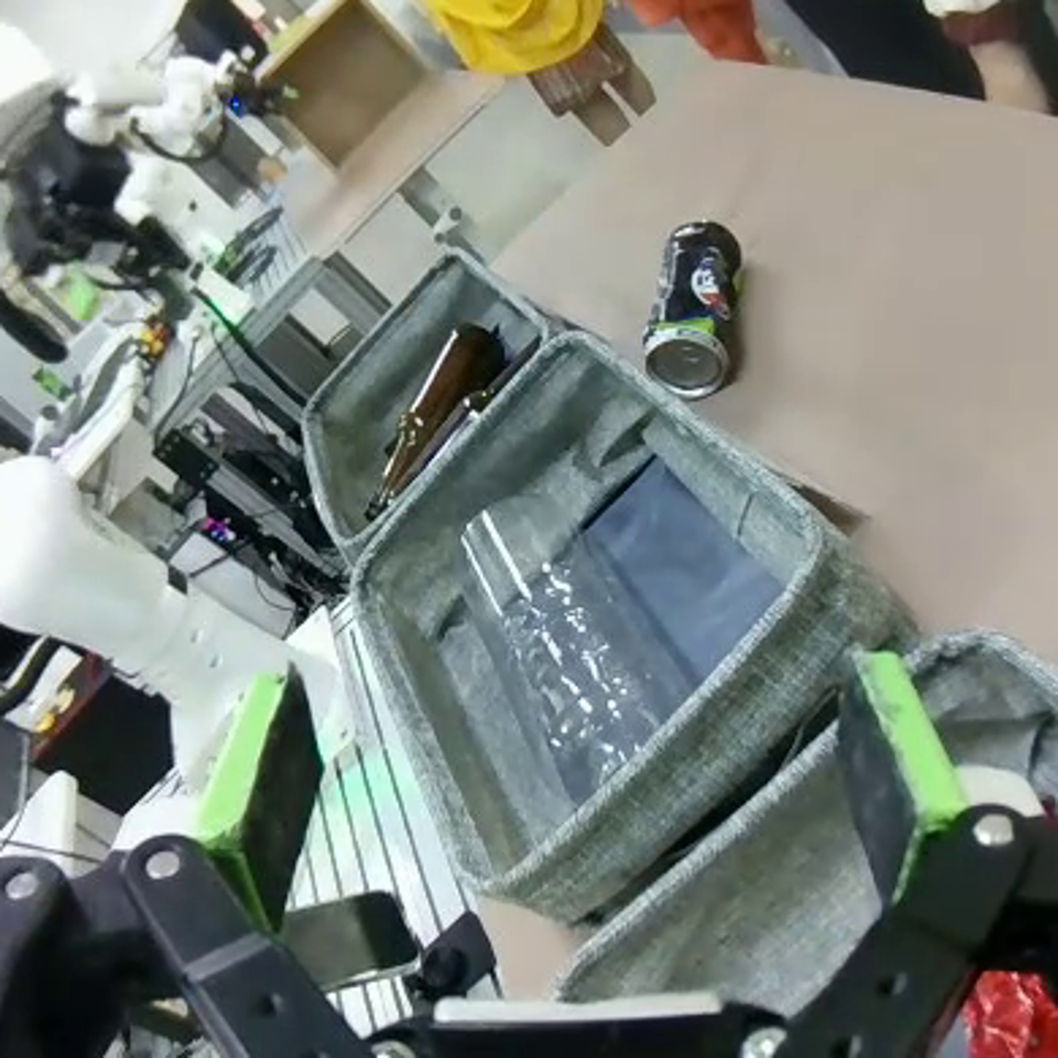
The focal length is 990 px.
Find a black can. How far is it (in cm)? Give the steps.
Location: (695, 310)
Opposite edges: (654, 305), (735, 312)
Span in the image = √((735 - 654)² + (312 - 305)²) = 81 px
Physical span ≈ 5.5 cm
Depth = focal length · physical span / span in the image = 990 · 5.5 / 81 = 67.2 cm
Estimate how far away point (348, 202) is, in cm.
233.1
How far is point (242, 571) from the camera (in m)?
2.456
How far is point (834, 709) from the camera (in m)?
0.403
